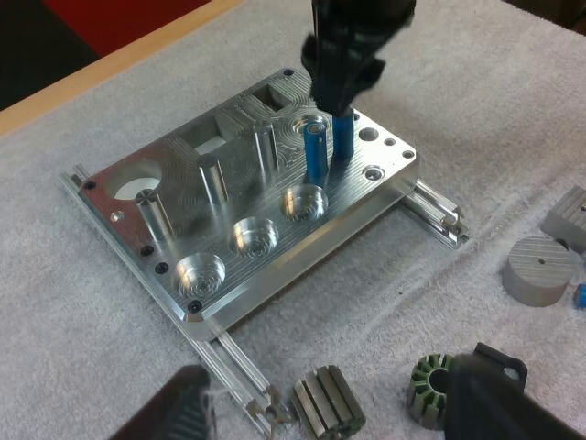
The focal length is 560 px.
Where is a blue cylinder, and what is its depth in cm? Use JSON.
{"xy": [314, 132], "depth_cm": 44.0}
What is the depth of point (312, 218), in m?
0.446
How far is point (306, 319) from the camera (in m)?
0.454
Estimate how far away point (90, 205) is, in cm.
47.2
